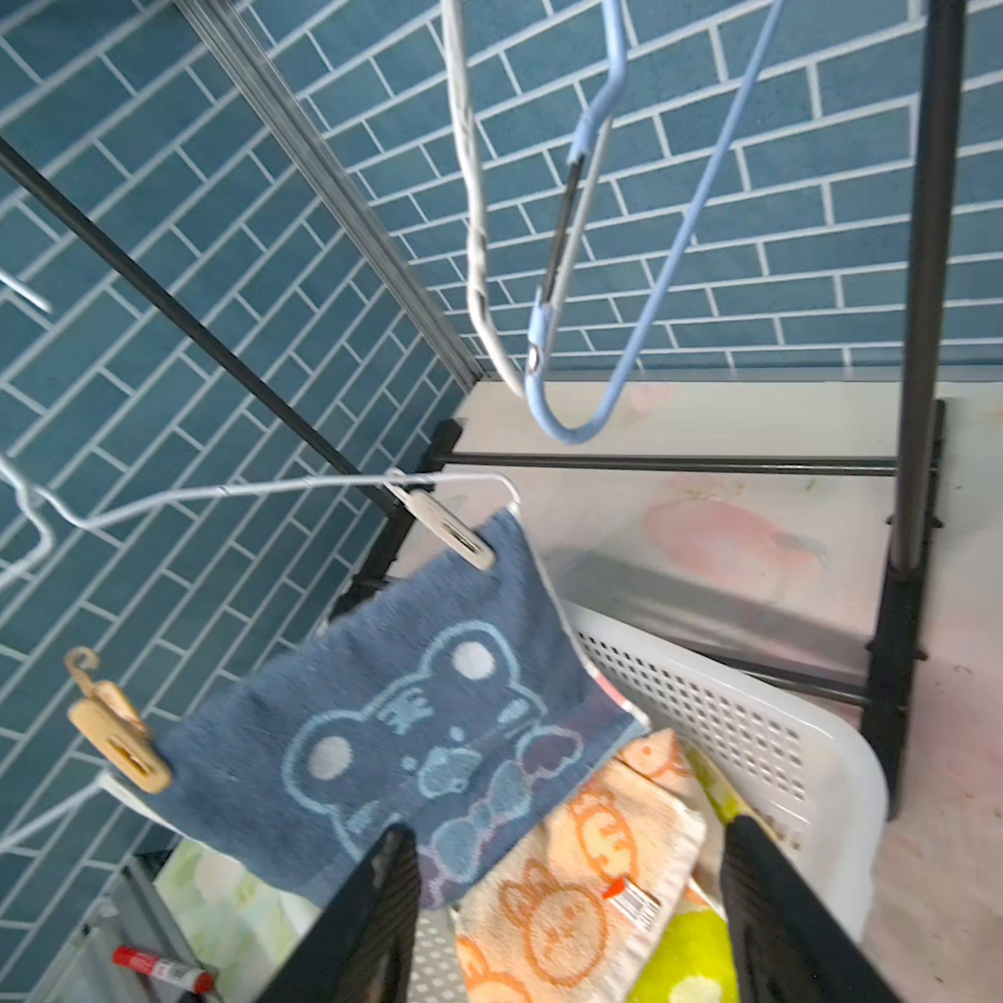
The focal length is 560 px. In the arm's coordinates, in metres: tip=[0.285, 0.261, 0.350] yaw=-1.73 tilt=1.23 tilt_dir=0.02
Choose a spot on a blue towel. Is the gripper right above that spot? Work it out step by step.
Blue towel: pixel (406, 721)
Spot straight below the gripper: (824, 993)
Error right in the picture ≈ -0.187 m
Error up in the picture ≈ 0.117 m
Picture right, in the arm's axes = (cos(yaw), sin(yaw)) = (cos(-1.73), sin(-1.73)) = (-0.159, -0.987)
Picture up, in the arm's axes = (-sin(yaw), cos(yaw)) = (0.987, -0.159)
Move = error right · picture right + error up · picture up = -0.187 · (-0.159, -0.987) + 0.117 · (0.987, -0.159) = (0.145, 0.166) m
Goal = tip + move = (0.285, 0.261) + (0.145, 0.166) = (0.430, 0.427) m
Length of the move = √(0.145² + 0.166²) = 0.220 m
Lined up (within 0.02 m)? 0.220 ≥ 0.02, so no
